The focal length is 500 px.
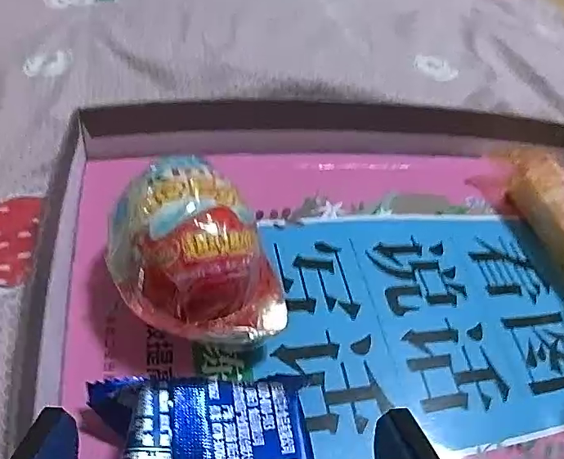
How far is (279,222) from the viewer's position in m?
0.221

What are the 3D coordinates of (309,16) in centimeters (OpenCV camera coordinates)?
(2.6, -17.7, 39.4)

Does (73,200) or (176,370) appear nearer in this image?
(176,370)

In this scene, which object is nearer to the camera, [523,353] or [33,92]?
[523,353]

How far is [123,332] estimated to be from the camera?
17.1cm

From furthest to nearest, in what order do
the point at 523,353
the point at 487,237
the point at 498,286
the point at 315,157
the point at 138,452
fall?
the point at 315,157 → the point at 487,237 → the point at 498,286 → the point at 523,353 → the point at 138,452

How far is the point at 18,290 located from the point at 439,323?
0.165m

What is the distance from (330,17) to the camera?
0.397 m

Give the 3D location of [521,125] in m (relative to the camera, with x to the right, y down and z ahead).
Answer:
(0.143, -0.064, 0.274)

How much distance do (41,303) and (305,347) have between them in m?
0.092

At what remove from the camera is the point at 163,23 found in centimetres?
35.2

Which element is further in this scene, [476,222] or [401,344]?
[476,222]

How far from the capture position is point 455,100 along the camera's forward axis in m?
0.317

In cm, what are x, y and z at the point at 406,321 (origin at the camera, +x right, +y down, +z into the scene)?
(4.9, 3.5, 18.9)

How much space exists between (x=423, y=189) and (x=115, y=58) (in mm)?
206

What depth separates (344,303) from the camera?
19.3 cm

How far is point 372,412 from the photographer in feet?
0.525

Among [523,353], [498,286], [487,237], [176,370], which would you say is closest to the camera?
[176,370]

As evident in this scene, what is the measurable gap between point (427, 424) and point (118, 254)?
11.8 cm

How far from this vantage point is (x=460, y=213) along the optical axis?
0.242 m

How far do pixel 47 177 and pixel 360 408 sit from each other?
173 millimetres

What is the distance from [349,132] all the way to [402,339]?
11.9 cm

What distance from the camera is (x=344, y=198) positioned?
0.237 m
